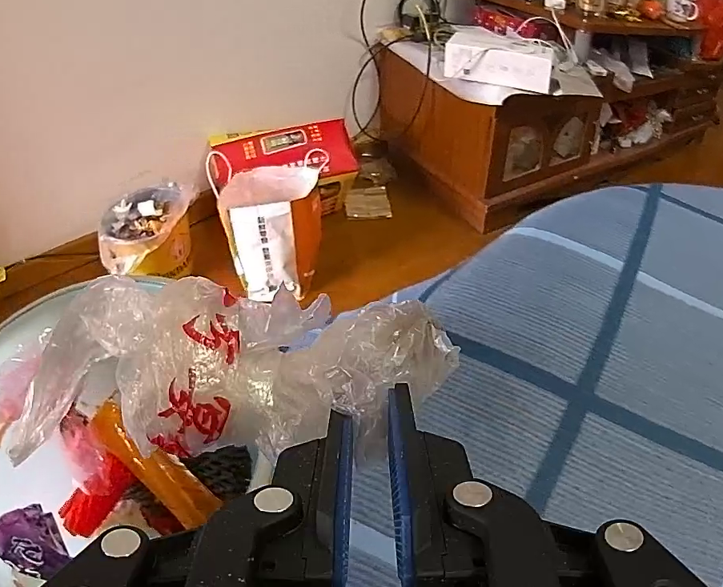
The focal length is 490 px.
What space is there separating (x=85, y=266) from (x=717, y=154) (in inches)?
96.24

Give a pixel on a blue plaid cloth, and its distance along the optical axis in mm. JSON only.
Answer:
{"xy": [689, 396], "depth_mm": 209}

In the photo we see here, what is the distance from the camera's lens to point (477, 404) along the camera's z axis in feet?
0.69

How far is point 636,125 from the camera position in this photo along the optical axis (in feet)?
4.61

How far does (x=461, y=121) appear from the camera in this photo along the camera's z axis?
3.714 ft

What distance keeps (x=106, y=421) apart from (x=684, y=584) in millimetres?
351

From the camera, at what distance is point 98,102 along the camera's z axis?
3.365ft

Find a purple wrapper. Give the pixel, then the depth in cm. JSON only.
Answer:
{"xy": [30, 544], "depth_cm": 22.4}

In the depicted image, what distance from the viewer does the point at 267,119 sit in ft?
4.24

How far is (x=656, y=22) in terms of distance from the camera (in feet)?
3.72

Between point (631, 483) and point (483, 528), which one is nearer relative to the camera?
point (483, 528)

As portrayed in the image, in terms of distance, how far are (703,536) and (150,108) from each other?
1.30m

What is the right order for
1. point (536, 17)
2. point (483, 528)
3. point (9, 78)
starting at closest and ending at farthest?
point (483, 528)
point (9, 78)
point (536, 17)

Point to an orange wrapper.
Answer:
(158, 464)

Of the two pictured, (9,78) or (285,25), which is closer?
(9,78)

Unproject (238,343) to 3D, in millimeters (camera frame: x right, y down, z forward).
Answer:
(-33, 14, 131)

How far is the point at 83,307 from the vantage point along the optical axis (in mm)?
140

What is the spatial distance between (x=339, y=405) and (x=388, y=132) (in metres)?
1.41

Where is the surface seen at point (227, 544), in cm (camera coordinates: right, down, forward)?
(-2.1, 3.9, 6.8)

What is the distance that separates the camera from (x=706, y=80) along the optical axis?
1483mm
